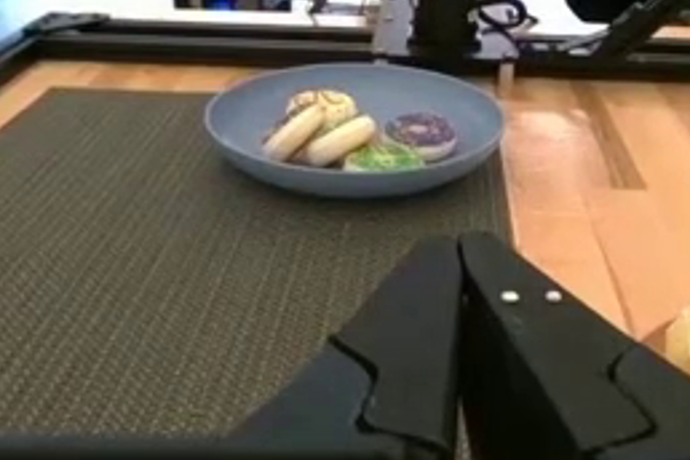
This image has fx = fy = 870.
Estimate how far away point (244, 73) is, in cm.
77.0
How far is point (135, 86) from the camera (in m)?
0.720
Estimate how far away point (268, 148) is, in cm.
55.0
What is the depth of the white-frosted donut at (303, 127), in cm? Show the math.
True size ≈ 4.6 cm
Edges: (270, 157), (319, 108)
Apparent size = √((319 - 270)² + (157 - 108)²) = 69 px
Distance from the camera = focal length · true size / apparent size = 870 · 4.6 / 69 = 58.0 cm
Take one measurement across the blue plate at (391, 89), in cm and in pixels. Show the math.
True size ≈ 19.6 cm
Edges: (207, 131), (501, 131)
Apparent size = 501 - 207 = 294 px
